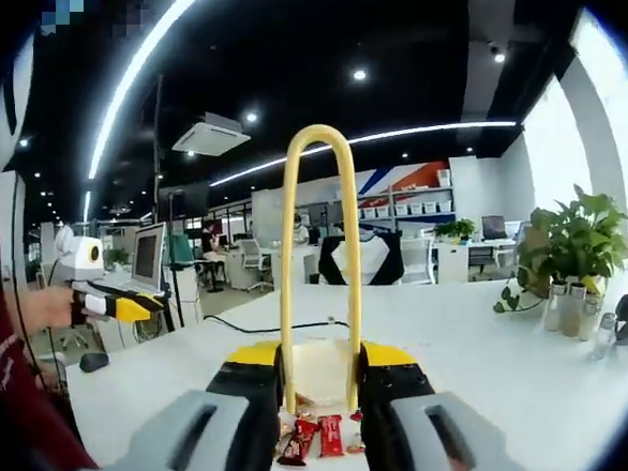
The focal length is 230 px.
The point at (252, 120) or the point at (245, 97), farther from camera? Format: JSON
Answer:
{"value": "point at (252, 120)"}
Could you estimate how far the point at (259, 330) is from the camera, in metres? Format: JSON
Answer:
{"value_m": 0.61}
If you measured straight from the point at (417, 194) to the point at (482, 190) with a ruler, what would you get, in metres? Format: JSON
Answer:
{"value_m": 1.48}
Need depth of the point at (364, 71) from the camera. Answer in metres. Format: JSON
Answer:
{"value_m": 2.19}
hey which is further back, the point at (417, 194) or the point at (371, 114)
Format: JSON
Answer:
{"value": "point at (417, 194)"}
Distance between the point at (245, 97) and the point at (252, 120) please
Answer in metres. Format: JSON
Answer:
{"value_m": 0.59}
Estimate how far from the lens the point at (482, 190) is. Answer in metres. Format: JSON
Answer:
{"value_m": 3.60}
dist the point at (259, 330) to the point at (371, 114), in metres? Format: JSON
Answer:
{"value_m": 3.60}
